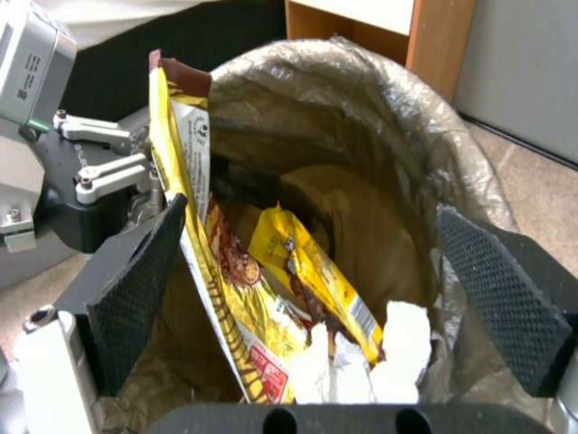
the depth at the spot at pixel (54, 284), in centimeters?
67.2 centimeters
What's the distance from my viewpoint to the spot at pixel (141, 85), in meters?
0.656 meters
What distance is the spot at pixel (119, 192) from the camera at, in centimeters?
19.9 centimeters
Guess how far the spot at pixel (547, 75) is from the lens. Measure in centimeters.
68.9 centimeters
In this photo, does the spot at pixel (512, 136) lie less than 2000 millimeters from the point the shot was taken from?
yep
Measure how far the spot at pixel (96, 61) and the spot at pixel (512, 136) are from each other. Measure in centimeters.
100.6 centimeters
